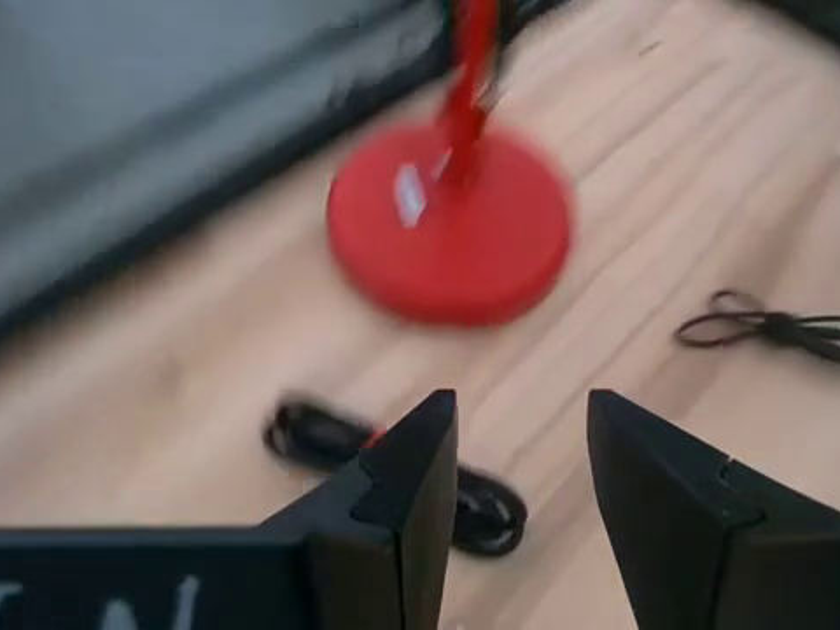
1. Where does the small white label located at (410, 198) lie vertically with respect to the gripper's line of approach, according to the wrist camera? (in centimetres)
0.9 centimetres up
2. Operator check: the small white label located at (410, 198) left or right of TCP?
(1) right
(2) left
2
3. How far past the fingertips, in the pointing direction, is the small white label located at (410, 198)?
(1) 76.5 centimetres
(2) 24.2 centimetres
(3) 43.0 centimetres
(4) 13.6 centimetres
2
